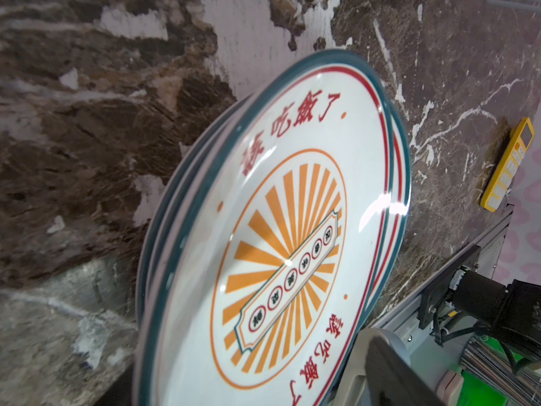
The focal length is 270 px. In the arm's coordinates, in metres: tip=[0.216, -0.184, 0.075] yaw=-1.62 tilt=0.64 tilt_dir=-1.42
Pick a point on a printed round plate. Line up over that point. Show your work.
Printed round plate: pixel (273, 261)
Where the gripper would land: (224, 303)
Gap right in the image: about 0.034 m
Gap up in the image: about 0.003 m
Image right, in the arm's axes = (cos(yaw), sin(yaw)) = (cos(-1.62), sin(-1.62)) = (-0.049, -0.999)
Image up, in the arm's axes = (-sin(yaw), cos(yaw)) = (0.999, -0.049)
Move = gap right * image right + gap up * image up = 0.034 * (-0.049, -0.999) + 0.003 * (0.999, -0.049) = (0.001, -0.034) m
Goal = tip + move = (0.216, -0.184) + (0.001, -0.034) = (0.217, -0.218) m
Distance to move = sqrt(0.001^2 + (-0.034)^2) = 0.034 m
Lined up before the move (within 0.02 m)? 0.034 >= 0.02, so no
